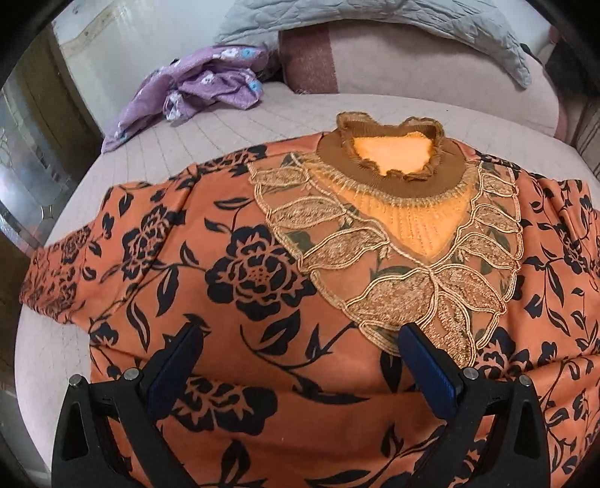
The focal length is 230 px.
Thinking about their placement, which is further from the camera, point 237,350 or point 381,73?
point 381,73

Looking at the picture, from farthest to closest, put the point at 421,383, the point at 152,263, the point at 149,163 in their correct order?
the point at 149,163, the point at 152,263, the point at 421,383

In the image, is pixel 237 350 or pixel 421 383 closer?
pixel 421 383

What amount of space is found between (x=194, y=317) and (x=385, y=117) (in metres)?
0.289

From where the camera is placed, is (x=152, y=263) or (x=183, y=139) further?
(x=183, y=139)

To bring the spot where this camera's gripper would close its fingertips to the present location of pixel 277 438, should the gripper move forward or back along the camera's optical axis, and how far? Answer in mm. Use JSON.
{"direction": "back", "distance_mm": 45}

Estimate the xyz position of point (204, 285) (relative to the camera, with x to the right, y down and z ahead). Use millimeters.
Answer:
(-62, 19, 142)

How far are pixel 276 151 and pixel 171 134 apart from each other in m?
0.186

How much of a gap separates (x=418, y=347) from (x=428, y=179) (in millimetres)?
130

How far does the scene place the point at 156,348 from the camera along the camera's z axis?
0.119 metres

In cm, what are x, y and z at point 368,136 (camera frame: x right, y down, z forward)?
(6.6, -11.2, 18.8)

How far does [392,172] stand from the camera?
6.29 inches

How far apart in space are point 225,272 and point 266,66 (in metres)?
0.401

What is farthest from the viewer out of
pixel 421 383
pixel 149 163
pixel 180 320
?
pixel 149 163

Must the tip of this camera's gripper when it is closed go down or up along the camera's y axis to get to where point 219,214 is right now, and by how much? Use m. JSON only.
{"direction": "up", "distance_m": 0.067}

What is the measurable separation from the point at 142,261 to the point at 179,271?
4.0cm

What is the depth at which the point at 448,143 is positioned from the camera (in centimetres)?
17.2

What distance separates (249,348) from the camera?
0.117 m

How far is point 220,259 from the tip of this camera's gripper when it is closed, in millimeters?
65

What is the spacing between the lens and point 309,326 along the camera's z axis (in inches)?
4.69

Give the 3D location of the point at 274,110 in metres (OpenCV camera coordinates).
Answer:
(-0.030, -0.186, 0.251)

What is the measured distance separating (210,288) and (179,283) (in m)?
0.027

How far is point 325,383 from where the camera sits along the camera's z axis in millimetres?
102

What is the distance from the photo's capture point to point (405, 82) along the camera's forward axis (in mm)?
270

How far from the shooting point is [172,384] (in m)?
0.071

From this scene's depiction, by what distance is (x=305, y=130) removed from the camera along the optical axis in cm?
21.0

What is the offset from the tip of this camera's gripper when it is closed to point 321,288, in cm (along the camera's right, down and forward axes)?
(1.3, -1.7, -0.2)
